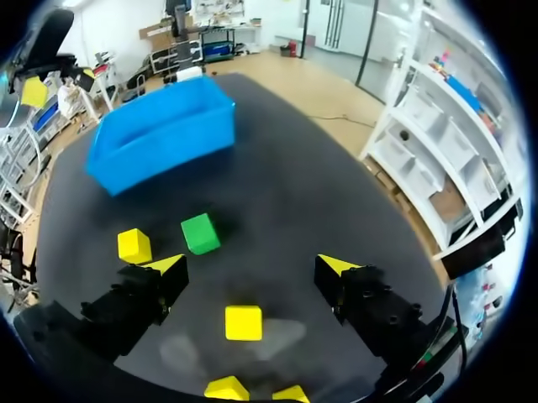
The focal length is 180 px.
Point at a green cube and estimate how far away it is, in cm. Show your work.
Pixel: (199, 233)
Edges: (193, 217), (207, 253)
Size in pixels = √((207 - 193)² + (253 - 217)²) = 39 px
True size ≈ 3.8 cm
Distance from the camera = focal length × true size / size in pixels = 180 × 3.8 / 39 = 17.5 cm
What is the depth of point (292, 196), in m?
0.214
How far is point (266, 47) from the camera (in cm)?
303.0
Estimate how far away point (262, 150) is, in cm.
25.5
